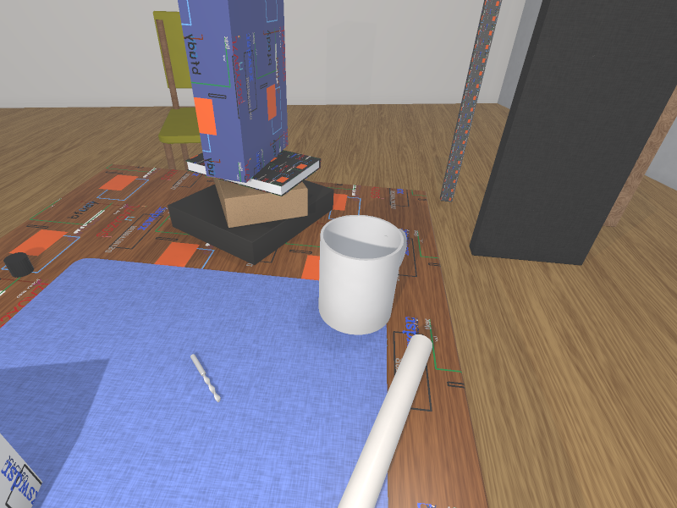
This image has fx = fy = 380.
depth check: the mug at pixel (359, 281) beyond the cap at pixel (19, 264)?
No.
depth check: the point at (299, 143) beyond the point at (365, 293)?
Yes.
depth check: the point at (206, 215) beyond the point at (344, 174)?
No.
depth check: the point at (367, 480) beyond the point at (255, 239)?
No.
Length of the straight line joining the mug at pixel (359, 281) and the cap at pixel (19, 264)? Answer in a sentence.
Measured in 3D, the distance from the mug at pixel (359, 281) to the cap at pixel (19, 264) is 446 mm.
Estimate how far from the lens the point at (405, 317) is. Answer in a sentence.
The range from the camera to the point at (405, 317) is 476 mm.
